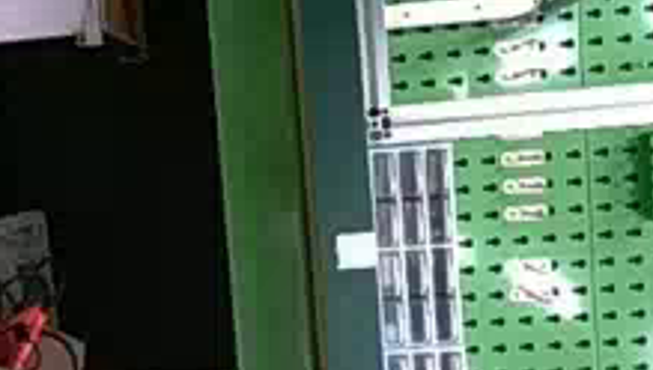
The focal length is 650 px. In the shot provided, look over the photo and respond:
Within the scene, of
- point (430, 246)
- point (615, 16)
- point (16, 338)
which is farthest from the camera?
point (615, 16)

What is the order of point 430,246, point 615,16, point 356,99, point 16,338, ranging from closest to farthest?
point 356,99, point 16,338, point 430,246, point 615,16

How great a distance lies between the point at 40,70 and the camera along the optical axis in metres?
1.224

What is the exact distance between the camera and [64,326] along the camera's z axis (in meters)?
1.252

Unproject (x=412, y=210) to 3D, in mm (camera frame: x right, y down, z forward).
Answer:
(135, 42, 1080)

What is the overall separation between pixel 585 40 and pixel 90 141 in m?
0.947

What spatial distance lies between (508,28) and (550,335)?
0.572 m

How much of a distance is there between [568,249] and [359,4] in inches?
39.25

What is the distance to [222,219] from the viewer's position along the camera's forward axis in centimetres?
126.9

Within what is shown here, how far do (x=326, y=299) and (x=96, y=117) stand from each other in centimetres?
101.7

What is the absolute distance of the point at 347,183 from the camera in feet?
1.141

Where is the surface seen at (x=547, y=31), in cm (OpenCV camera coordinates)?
(39.1, -27.8, 124.1)

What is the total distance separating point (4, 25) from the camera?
835mm

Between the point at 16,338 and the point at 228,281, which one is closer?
the point at 16,338

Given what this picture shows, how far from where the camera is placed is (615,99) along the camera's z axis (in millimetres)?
397

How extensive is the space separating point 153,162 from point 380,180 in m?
0.464

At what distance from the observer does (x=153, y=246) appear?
1.259 m

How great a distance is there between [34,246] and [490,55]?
91.4 centimetres

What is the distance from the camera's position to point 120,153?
48.99 inches

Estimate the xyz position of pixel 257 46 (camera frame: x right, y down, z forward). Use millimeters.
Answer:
(-51, -101, 471)

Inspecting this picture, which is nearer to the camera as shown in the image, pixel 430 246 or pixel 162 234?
pixel 430 246

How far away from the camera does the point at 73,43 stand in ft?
4.022
